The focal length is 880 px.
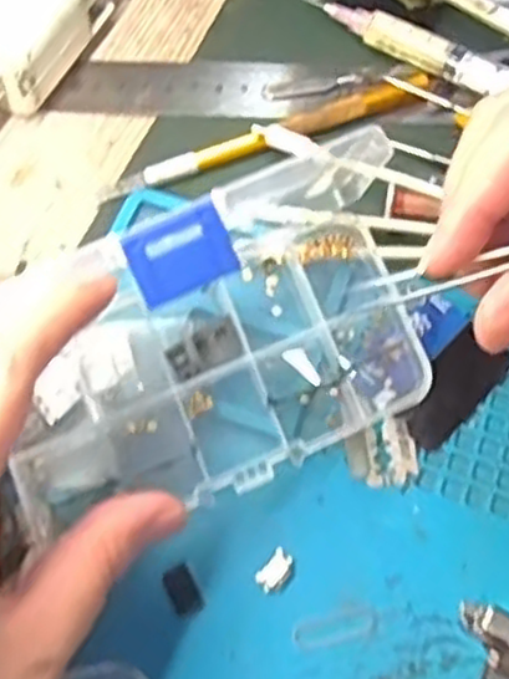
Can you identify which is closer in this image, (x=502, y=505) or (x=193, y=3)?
(x=502, y=505)

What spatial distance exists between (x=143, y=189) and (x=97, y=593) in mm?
146

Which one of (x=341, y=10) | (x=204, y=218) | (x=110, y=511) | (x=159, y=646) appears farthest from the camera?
(x=341, y=10)

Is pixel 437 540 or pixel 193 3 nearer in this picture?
pixel 437 540

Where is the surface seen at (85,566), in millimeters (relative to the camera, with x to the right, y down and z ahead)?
(-42, 56, 241)

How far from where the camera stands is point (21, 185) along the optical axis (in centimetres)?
34.2

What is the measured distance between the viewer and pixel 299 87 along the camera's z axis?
34.1 cm

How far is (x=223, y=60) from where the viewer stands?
0.35 m

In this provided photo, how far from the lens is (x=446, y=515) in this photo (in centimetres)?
28.4

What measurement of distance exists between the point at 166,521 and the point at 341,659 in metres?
0.07

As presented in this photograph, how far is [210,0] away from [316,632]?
0.25 metres

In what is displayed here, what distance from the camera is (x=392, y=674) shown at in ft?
0.89

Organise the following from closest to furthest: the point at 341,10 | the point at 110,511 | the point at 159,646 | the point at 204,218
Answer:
the point at 204,218 < the point at 110,511 < the point at 159,646 < the point at 341,10

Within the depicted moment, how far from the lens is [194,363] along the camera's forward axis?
28.9 centimetres

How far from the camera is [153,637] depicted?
0.915 ft

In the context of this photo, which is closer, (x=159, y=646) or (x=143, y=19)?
(x=159, y=646)

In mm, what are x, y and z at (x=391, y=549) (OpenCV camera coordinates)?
(43, 63, 282)

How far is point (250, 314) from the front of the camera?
0.31m

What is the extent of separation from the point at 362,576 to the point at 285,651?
0.100 ft

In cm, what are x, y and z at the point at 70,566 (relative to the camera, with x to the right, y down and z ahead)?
(-4.6, 5.6, 23.9)

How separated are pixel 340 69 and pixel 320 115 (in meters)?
0.03

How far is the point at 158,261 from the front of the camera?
0.716ft

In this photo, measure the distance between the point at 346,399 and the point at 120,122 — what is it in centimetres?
14.5
